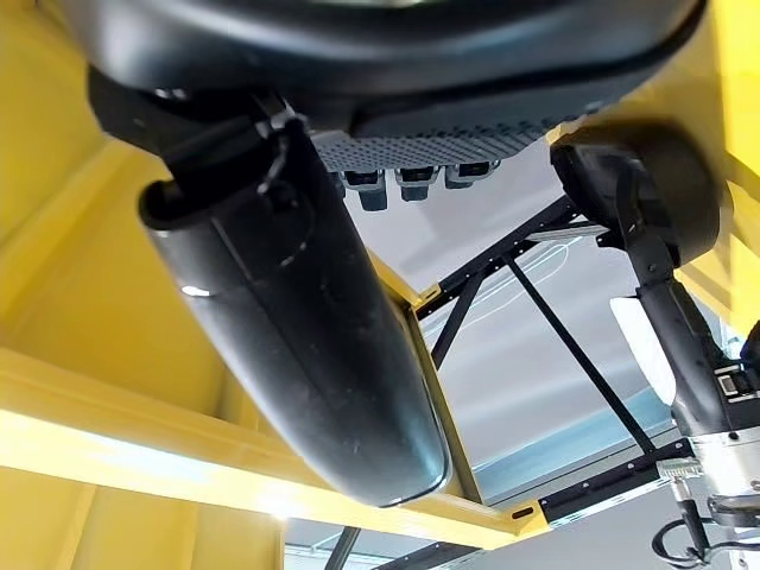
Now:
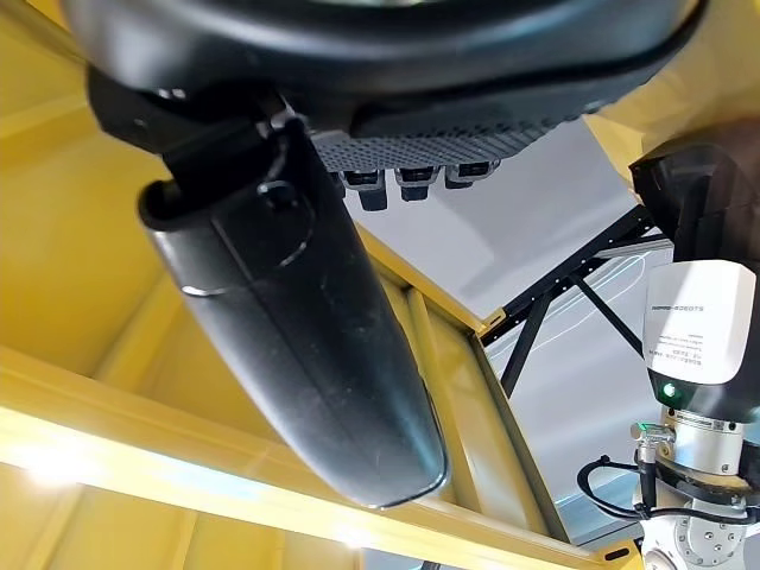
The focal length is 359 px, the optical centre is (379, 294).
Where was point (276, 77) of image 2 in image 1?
on the gripper
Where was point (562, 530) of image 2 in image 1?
[476, 492]
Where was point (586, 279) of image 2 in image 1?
[516, 261]
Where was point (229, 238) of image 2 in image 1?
on the gripper
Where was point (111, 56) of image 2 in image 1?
on the gripper
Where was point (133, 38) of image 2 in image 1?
on the gripper
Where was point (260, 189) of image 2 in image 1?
on the gripper
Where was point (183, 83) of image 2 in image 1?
on the gripper
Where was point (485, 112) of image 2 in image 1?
on the gripper
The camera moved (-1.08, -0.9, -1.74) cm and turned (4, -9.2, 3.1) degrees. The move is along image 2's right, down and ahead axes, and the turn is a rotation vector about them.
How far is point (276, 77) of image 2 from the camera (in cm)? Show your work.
In image 1: it moves with the camera, so can't triangulate
Depth ≈ 4.8 cm
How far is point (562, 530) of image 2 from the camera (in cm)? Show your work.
In image 1: (476, 492)
Lens distortion: small
Corrected for the turn = (476, 492) rotated by (-4, 9.2, -3.1) degrees = (560, 532)
Disparity in x = 560 - 562 = -2 px, too small to triangulate
Depth ≈ 40.0 cm
